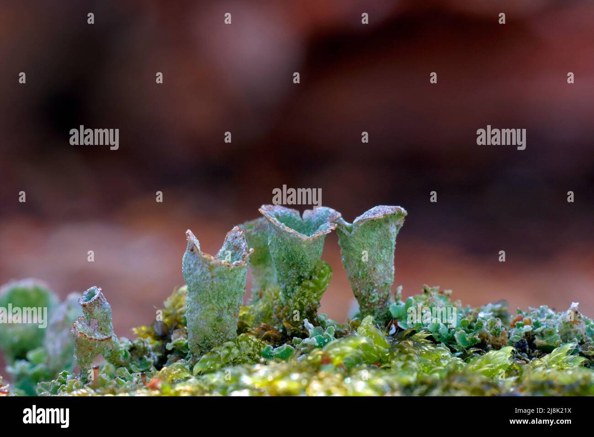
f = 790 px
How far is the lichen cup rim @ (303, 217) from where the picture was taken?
around 8.3 cm

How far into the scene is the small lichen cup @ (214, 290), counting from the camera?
around 7.4 cm

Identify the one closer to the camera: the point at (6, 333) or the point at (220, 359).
the point at (220, 359)

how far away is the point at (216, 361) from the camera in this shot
around 7.4 cm

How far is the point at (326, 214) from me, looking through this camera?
around 8.0 cm

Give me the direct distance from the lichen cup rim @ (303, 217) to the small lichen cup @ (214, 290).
around 1.4 cm

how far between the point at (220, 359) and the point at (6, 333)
around 4.1 cm

